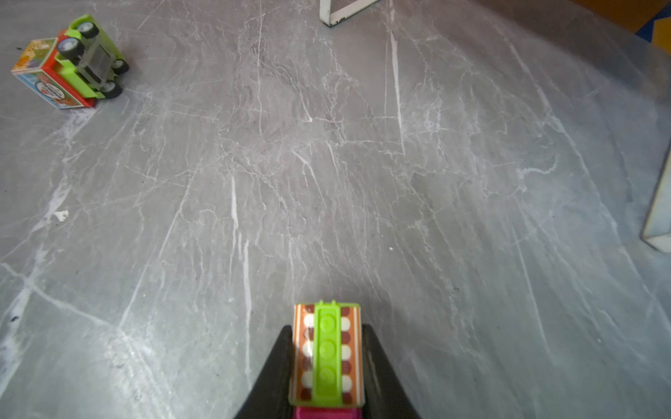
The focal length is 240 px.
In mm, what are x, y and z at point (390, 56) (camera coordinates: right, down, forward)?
(56, -121, 207)

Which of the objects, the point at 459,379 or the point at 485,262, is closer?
the point at 459,379

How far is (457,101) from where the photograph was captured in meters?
0.19

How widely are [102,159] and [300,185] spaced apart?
0.12 meters

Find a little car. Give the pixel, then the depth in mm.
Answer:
(326, 357), 78 mm

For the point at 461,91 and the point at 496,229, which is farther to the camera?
the point at 461,91

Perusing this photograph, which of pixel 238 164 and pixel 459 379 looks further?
pixel 238 164

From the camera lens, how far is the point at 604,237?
149 millimetres

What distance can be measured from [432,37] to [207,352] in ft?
0.94

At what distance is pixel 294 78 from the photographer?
0.612 feet

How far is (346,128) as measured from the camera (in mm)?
170

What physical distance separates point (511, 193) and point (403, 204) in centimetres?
7.6

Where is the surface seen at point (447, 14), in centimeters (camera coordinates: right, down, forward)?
(12.4, -18.3, 24.3)

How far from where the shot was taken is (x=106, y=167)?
14.3cm

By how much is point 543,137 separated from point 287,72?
0.674 ft

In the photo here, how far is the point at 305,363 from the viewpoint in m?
0.08

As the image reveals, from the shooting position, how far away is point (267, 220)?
0.14 metres

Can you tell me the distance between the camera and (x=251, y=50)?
7.74 inches
